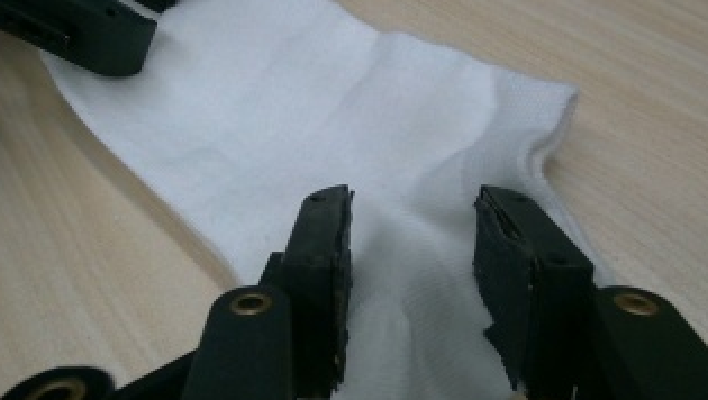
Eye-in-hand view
Give me the depth of the spot at pixel [380, 216].
10.7cm
Could you estimate how far the spot at pixel [655, 210] is from the camera?
11.5cm
Tell me the distance from the camera to the spot at pixel [32, 28].
13.7cm
Measure how far the spot at pixel [129, 252] and the spot at pixel [380, 216] are from each other.
7.5cm
